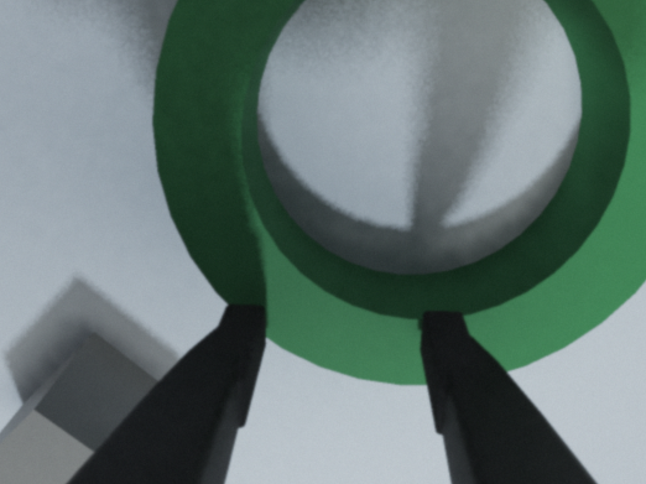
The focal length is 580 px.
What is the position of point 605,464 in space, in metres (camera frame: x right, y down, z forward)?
(0.083, 0.066, 0.169)

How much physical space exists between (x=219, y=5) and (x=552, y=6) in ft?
0.233

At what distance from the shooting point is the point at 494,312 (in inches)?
4.91

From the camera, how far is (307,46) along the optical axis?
0.129 metres

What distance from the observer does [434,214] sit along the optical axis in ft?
0.467

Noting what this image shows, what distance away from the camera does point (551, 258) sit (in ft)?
0.412

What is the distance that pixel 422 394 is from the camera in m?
0.161

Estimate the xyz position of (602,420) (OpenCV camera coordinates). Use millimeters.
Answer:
(80, 51, 163)

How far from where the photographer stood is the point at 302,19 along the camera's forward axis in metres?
0.127

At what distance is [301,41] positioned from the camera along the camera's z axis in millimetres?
128

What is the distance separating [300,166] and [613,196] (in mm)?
69

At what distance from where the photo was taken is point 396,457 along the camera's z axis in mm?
169

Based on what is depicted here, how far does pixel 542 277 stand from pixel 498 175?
0.095 ft

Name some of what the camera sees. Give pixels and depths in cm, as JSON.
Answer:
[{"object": "cube", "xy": [53, 435], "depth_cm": 12.8}]

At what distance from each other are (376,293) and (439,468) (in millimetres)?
69
